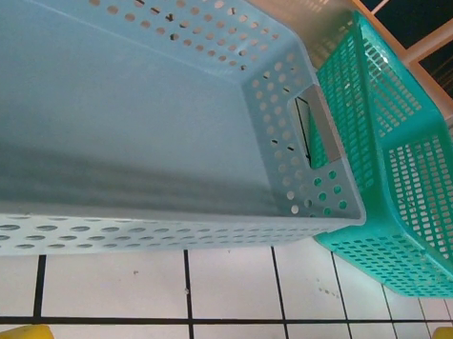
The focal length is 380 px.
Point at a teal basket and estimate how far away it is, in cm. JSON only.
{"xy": [419, 244], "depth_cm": 31.9}
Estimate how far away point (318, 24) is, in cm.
52.9
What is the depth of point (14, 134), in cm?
22.4
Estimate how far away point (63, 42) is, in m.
0.27
